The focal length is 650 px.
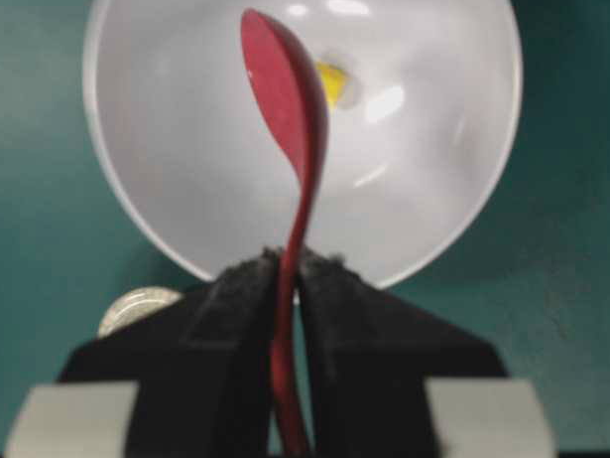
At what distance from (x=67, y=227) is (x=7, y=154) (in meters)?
0.047

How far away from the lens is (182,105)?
0.893ft

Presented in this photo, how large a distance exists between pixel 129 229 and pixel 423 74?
0.161 meters

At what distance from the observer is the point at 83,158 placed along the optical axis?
1.044 feet

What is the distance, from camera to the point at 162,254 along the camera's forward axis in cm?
32.1

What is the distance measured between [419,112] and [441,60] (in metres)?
0.023

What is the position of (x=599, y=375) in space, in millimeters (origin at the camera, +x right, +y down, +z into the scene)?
(134, 66, 292)

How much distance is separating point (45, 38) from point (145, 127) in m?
0.093

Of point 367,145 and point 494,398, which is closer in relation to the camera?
point 494,398

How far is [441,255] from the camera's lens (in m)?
0.295

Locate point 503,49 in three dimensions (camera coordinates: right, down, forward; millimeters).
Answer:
(66, -60, 216)

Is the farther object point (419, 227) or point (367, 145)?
point (367, 145)

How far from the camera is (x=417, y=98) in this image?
0.265m

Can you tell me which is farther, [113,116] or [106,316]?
[106,316]

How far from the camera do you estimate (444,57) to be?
0.822 ft

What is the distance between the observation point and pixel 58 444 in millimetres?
67

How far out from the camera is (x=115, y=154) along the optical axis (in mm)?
246

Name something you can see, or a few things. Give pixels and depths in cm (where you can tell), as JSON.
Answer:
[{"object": "tiny yellow block", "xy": [332, 81], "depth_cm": 27.0}, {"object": "spoon", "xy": [284, 89]}, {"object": "bowl", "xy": [148, 139], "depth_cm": 26.0}]
